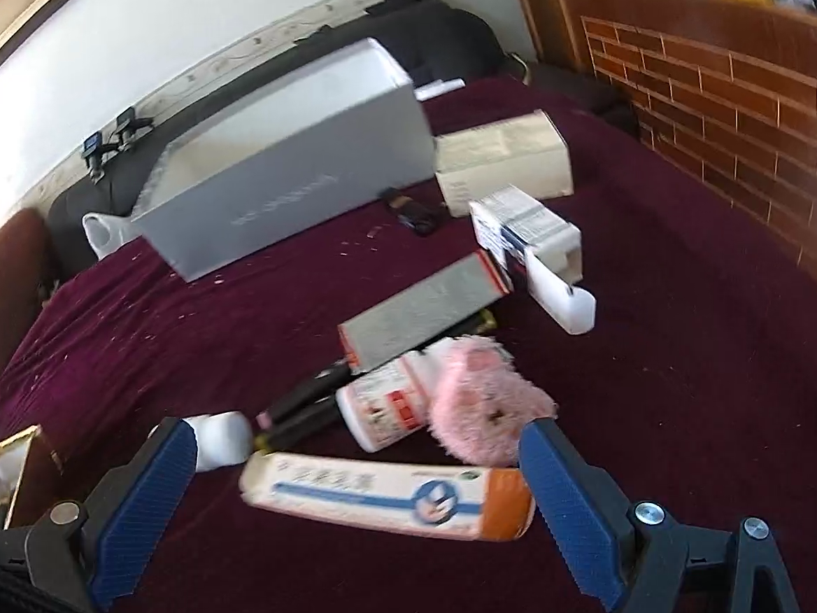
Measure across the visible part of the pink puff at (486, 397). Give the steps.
Actual span ≈ 4.2 cm
Edges: (440, 442), (514, 371)
Span in pixels = √((514 − 440)² + (442 − 371)²) = 103 px
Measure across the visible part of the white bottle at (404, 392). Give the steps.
Actual span ≈ 3.3 cm
Edges: (389, 362), (422, 427)
Span in pixels = √((422 − 389)² + (427 − 362)²) = 73 px
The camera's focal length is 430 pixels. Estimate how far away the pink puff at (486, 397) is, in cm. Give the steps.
Depth = focal length × actual span / span in pixels = 430 × 4.2 / 103 = 17.5 cm
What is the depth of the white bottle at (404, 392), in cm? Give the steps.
Depth = focal length × actual span / span in pixels = 430 × 3.3 / 73 = 19.4 cm
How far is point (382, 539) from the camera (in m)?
0.171
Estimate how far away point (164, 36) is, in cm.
125.4
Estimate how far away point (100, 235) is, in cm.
118.8
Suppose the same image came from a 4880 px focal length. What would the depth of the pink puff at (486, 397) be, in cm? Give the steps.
Depth = focal length × actual span / span in pixels = 4880 × 4.2 / 103 = 199.0 cm
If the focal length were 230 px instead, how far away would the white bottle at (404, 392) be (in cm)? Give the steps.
Depth = focal length × actual span / span in pixels = 230 × 3.3 / 73 = 10.4 cm
